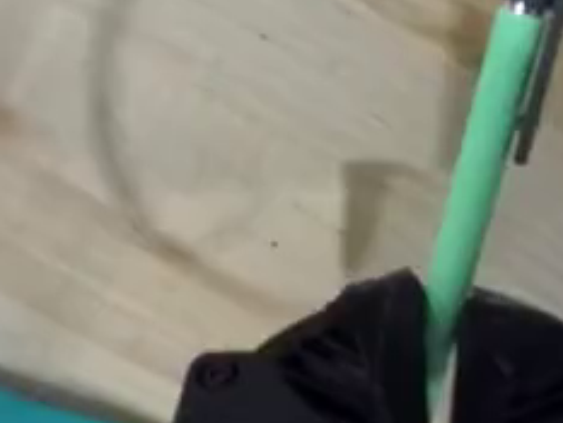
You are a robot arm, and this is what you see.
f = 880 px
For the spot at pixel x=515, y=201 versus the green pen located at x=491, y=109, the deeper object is the spot at pixel x=515, y=201.
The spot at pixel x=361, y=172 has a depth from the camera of 26 cm.
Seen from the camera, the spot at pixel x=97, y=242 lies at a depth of 28 cm.
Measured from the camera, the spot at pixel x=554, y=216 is 25 cm away.
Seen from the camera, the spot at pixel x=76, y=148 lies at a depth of 27 cm.
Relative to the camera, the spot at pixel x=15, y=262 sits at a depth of 28 cm.
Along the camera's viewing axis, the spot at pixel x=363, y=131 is 25 cm out.
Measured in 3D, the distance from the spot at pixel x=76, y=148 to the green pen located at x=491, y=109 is 13 cm.
